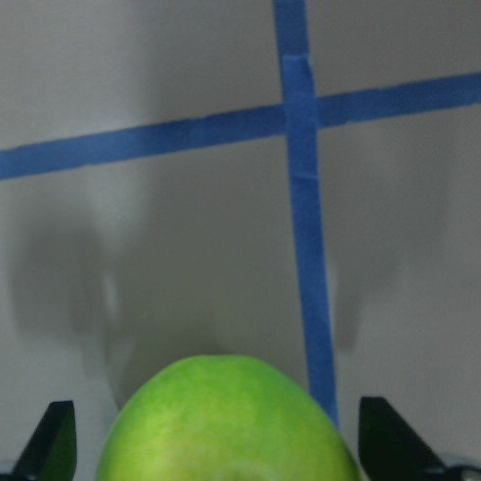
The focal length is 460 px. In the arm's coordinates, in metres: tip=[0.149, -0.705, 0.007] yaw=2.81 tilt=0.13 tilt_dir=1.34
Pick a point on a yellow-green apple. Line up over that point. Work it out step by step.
Yellow-green apple: pixel (226, 427)
Spot straight below the gripper: (209, 379)
Error right in the image ≈ 0.000 m
Error up in the image ≈ 0.014 m (as if seen from straight overhead; perspective puts the point's pixel below the landing spot)
Image right, in the arm's axes = (cos(yaw), sin(yaw)) = (cos(2.81), sin(2.81)) = (-0.946, 0.326)
Image up, in the arm's axes = (-sin(yaw), cos(yaw)) = (-0.326, -0.946)
Move = error right * image right + error up * image up = 0.000 * (-0.946, 0.326) + 0.014 * (-0.326, -0.946) = (-0.005, -0.013) m
Goal = tip + move = (0.149, -0.705) + (-0.005, -0.013) = (0.144, -0.718) m
Distance to move = sqrt((-0.005)^2 + (-0.013)^2) = 0.014 m
Lined up before the move (within 0.02 m)? 0.014 < 0.02, so yes
